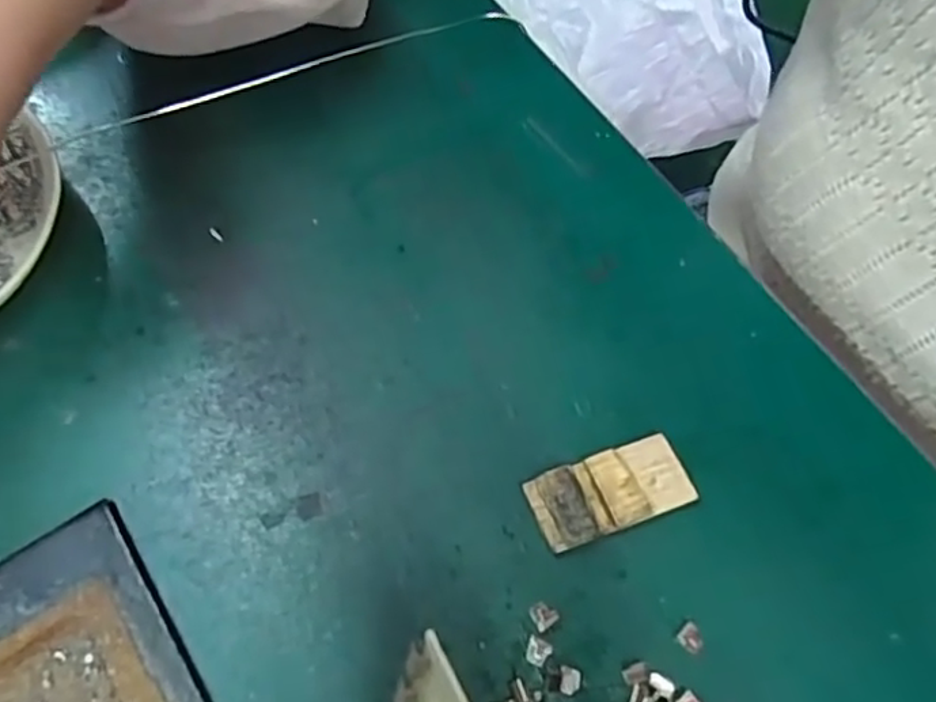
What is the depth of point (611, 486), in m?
0.192
